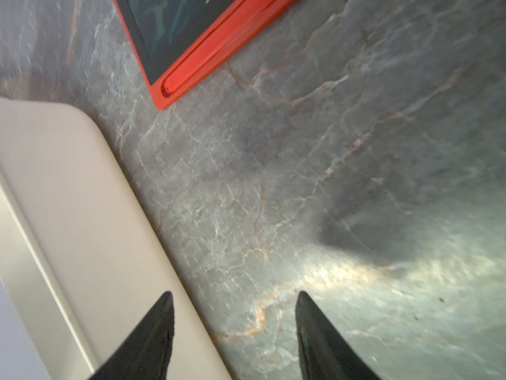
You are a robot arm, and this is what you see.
How far does the camera sit from the red-framed tablet located at (206, 42) in cm? Answer in a sentence.
=> I'd say 11.3 cm.
Does the red-framed tablet located at (206, 42) sit on the left-hand side of the gripper in this picture? (Y/N)
=> Y
how far is the red-framed tablet located at (206, 42) off the gripper line vertically in the hand cam
Measure in cm. Tell me briefly.
=> 10.0 cm up in the tool frame.
